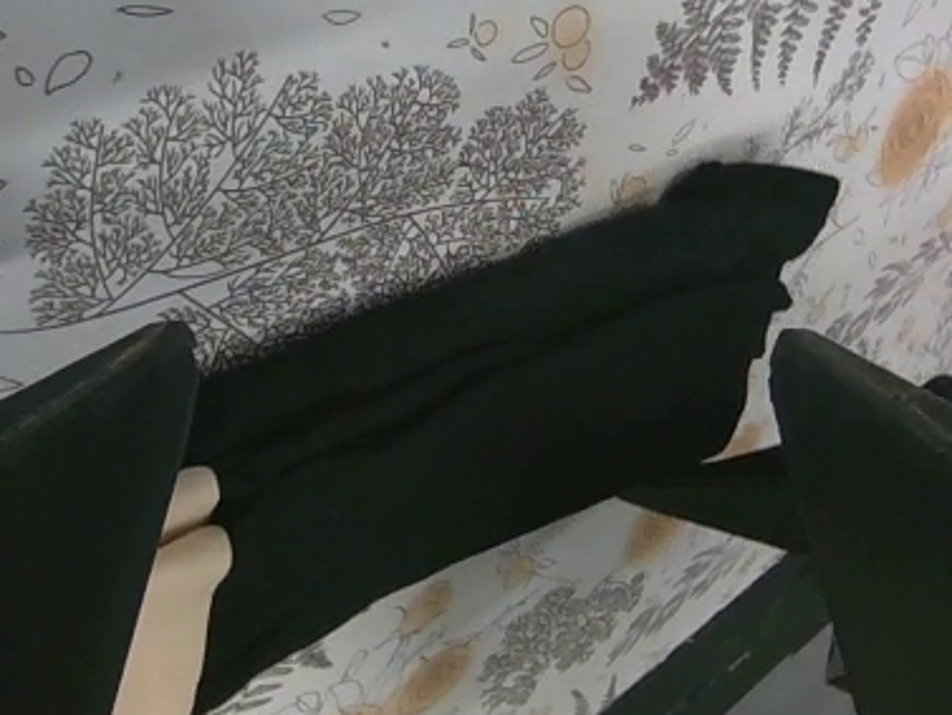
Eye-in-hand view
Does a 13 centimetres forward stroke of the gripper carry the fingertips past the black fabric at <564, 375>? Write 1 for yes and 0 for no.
1
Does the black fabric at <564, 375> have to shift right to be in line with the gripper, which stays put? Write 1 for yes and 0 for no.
0
